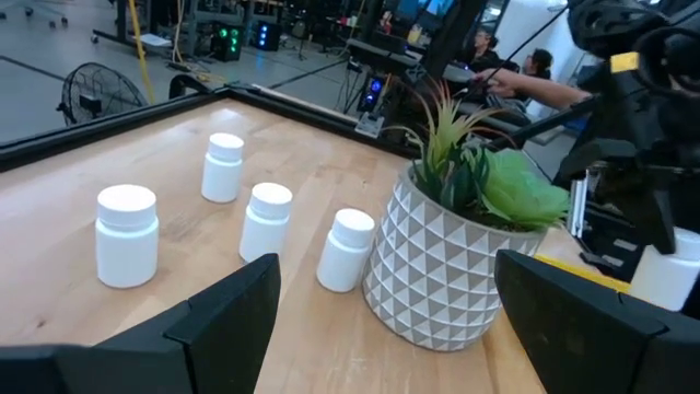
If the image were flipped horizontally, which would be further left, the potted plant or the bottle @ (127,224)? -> The potted plant
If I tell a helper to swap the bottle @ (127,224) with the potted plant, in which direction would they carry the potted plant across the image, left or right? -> Left
